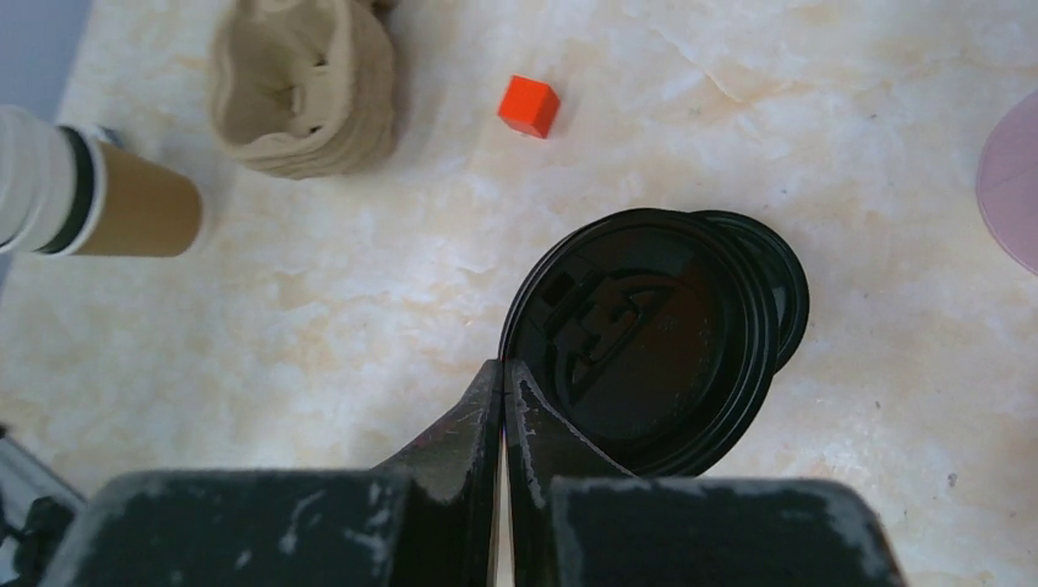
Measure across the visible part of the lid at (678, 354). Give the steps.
Actual size ≈ 8.5 cm
Opposite edges: (558, 244), (750, 421)
Apparent size = √((750 − 558)² + (421 − 244)²) = 261 px
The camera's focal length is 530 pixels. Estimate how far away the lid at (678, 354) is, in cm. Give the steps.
Distance = focal length × actual size / apparent size = 530 × 8.5 / 261 = 17.3 cm
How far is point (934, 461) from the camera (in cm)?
25.0
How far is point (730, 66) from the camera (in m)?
0.292
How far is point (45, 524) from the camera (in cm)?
44.6
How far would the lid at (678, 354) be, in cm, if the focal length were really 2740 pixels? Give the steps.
Distance = focal length × actual size / apparent size = 2740 × 8.5 / 261 = 89.2 cm
